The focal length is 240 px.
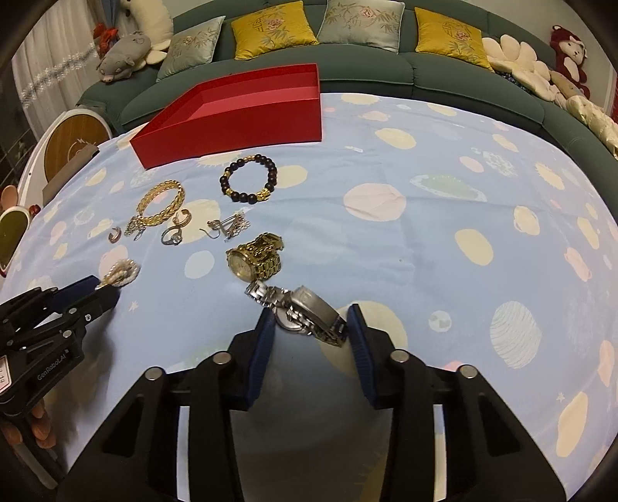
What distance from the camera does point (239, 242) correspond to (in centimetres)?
16.3

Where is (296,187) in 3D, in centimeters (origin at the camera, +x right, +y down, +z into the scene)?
(-1.1, -5.2, 19.2)

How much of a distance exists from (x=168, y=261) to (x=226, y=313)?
7.1 centimetres

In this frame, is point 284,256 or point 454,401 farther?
point 284,256

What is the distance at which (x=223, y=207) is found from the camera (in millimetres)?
187

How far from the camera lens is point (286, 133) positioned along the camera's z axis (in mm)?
227

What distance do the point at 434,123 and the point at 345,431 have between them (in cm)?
34.8

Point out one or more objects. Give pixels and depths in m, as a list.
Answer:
- gold watch [255, 257]: 0.139 m
- planet-print cloth [463, 232]: 0.151 m
- silver watch [305, 313]: 0.117 m

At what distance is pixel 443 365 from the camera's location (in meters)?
0.10

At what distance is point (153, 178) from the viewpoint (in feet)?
0.78

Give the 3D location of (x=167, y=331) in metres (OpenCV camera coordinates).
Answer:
(-0.091, 0.052, 0.126)

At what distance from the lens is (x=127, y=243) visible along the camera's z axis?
17.6 cm

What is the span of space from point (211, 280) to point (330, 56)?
3.086 ft

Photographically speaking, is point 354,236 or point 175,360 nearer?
point 175,360

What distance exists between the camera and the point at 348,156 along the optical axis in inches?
8.42

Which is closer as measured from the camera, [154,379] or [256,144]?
[154,379]

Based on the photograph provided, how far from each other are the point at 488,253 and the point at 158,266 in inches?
9.81

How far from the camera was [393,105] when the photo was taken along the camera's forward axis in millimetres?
294
